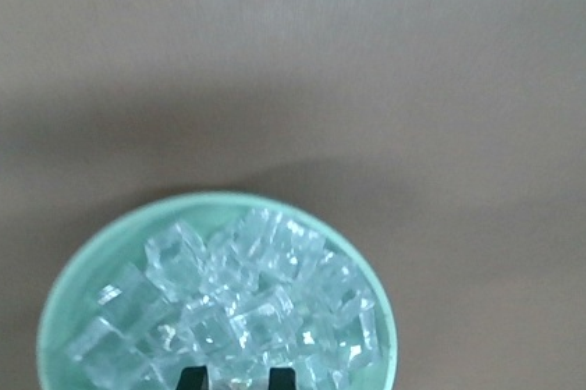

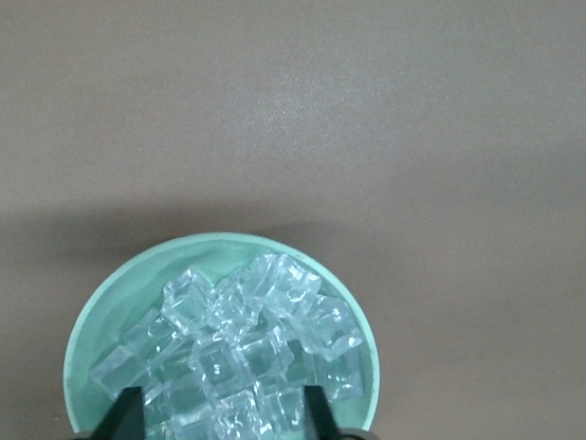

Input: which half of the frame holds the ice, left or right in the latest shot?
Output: left
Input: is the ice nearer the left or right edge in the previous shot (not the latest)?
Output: left
